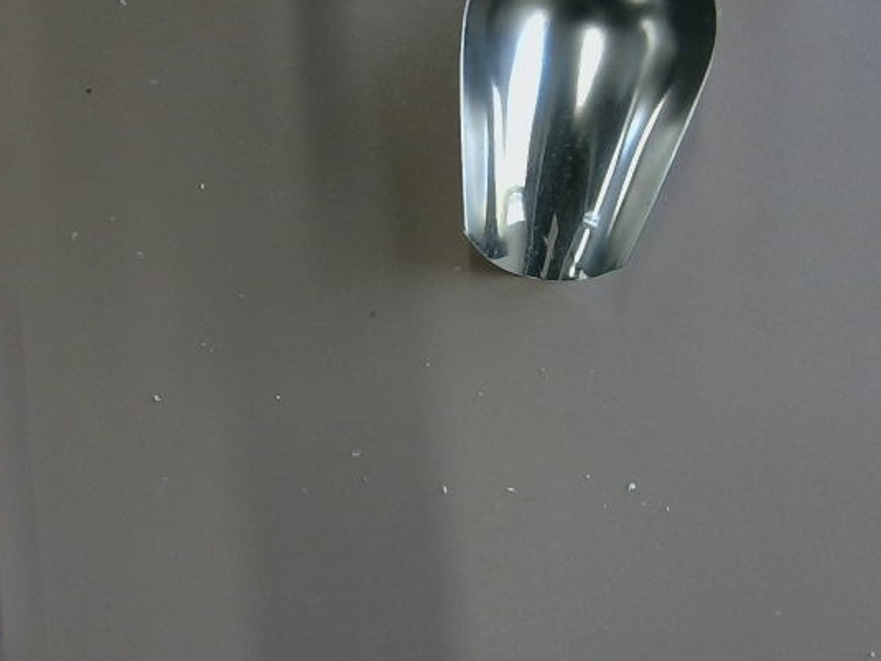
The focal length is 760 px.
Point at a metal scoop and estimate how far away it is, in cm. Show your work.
Position in the image: (590, 15)
Endpoints: (461, 87), (700, 87)
Size in the image = 700 - 461 = 239 px
Real size ≈ 9.2 cm
Depth = focal length · real size / size in the image = 760 · 9.2 / 239 = 29.3 cm
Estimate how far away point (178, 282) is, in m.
0.348
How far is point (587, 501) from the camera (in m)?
0.330
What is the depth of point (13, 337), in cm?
35.6
